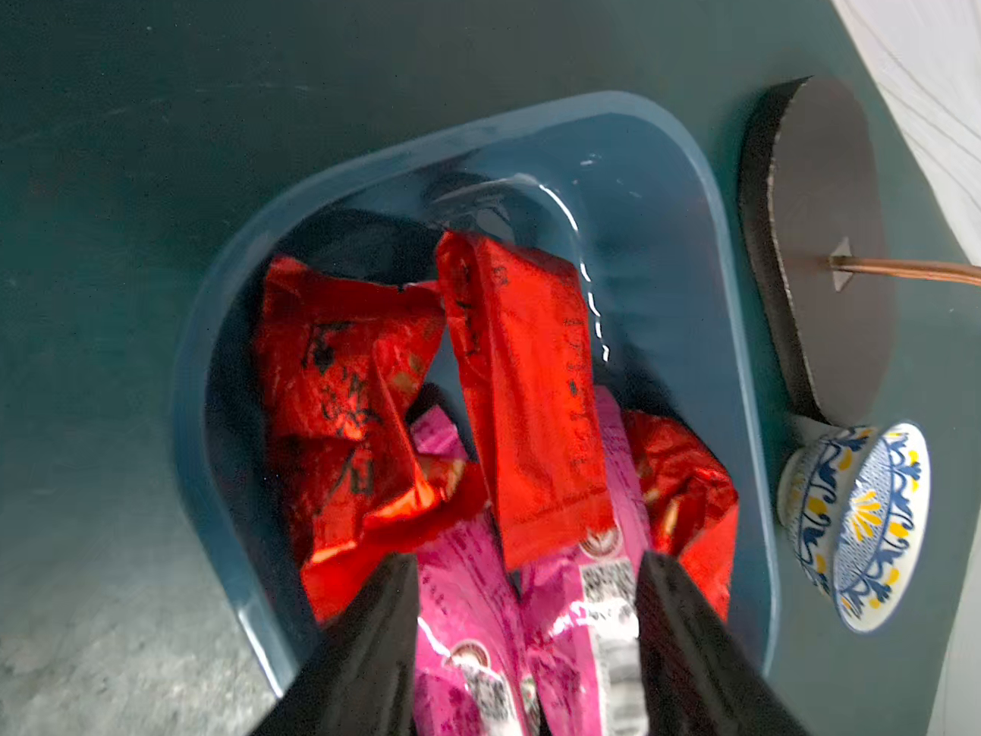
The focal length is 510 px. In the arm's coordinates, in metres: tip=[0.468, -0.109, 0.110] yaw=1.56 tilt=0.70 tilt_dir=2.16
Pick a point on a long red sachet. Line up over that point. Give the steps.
Long red sachet: at (520, 391)
Where the gripper would land: (434, 497)
Error right in the image ≈ 0.028 m
Error up in the image ≈ 0.021 m
Image right, in the arm's axes = (cos(yaw), sin(yaw)) = (cos(1.56), sin(1.56)) = (0.011, 1.000)
Image up, in the arm's axes = (-sin(yaw), cos(yaw)) = (-1.000, 0.011)
Move = error right × image right + error up × image up = 0.028 × (0.011, 1.000) + 0.021 × (-1.000, 0.011) = (-0.021, 0.028) m
Target = tip + move = (0.468, -0.109) + (-0.021, 0.028) = (0.447, -0.081) m
Length of the move = √((-0.021)² + 0.028²) = 0.035 m
Lined up before the move (within 0.02 m)? 0.035 ≥ 0.02, so no
